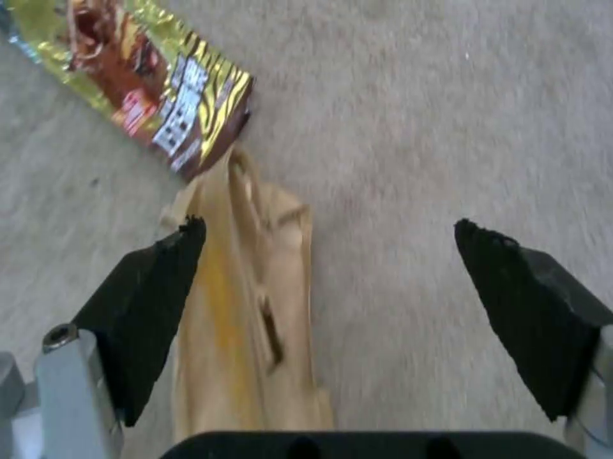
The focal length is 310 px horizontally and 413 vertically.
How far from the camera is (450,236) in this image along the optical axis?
0.785 feet

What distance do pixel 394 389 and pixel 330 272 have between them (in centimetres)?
7.4

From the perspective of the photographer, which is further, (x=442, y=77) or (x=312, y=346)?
(x=442, y=77)

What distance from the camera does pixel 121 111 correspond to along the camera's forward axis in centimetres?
21.5

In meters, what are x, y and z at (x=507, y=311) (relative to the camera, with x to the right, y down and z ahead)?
(0.062, 0.019, 0.096)

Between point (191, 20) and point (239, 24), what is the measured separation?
3.7 centimetres

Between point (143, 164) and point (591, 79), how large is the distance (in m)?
0.39

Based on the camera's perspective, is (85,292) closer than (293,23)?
Yes

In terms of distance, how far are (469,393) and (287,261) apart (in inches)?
5.74

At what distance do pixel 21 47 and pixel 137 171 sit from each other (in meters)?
0.11

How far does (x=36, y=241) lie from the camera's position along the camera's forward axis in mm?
198

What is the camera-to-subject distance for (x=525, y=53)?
28.5 cm

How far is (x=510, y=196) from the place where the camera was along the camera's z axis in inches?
9.98

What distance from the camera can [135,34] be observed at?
8.79 inches

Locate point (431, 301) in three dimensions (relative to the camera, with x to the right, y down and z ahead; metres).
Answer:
(0.090, 0.039, 0.227)

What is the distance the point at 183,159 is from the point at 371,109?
0.15 m

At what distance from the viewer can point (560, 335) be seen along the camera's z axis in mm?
78

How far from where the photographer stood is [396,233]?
234 mm

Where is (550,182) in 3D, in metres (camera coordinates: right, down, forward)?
(0.205, -0.031, 0.262)

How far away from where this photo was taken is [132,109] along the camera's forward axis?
21.5 centimetres
